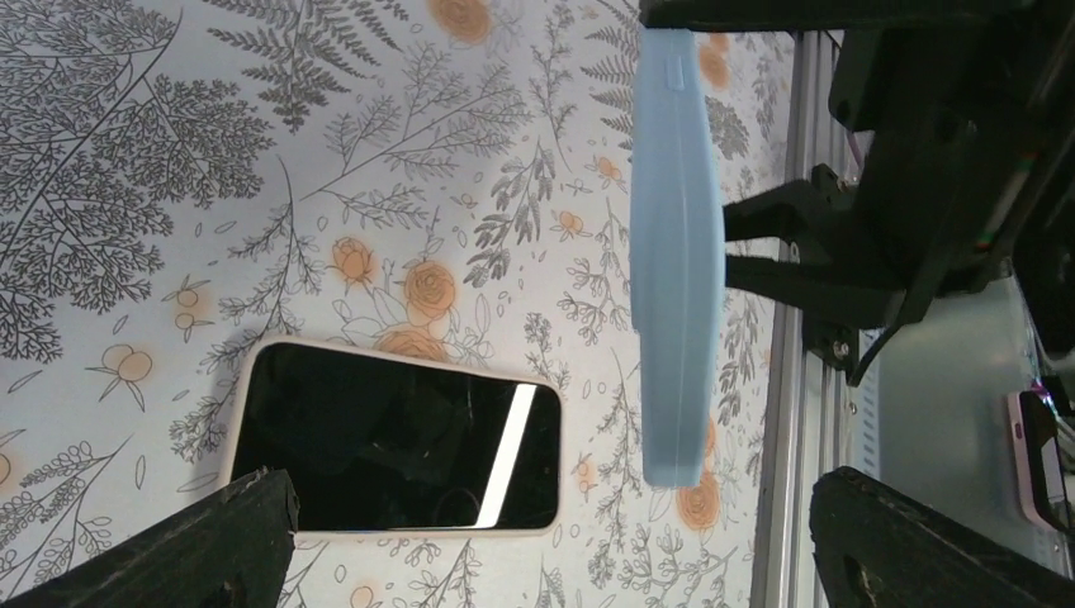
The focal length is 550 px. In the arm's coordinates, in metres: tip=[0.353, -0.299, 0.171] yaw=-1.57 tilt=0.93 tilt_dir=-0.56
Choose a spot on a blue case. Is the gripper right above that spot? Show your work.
Blue case: pixel (675, 253)
Spot straight below the gripper: (331, 489)
Offset right in the picture ≈ 0.010 m
Offset up in the picture ≈ 0.040 m
Picture right, in the arm's axes = (cos(yaw), sin(yaw)) = (cos(-1.57), sin(-1.57)) = (0.001, -1.000)
Picture up, in the arm's axes = (-sin(yaw), cos(yaw)) = (1.000, 0.001)
Move = offset right * picture right + offset up * picture up = 0.010 * (0.001, -1.000) + 0.040 * (1.000, 0.001) = (0.040, -0.010) m
Goal = tip + move = (0.353, -0.299) + (0.040, -0.010) = (0.393, -0.309) m
Length of the move = sqrt(0.040^2 + (-0.010)^2) = 0.041 m
Lined up (within 0.02 m)? 0.041 >= 0.02, so no
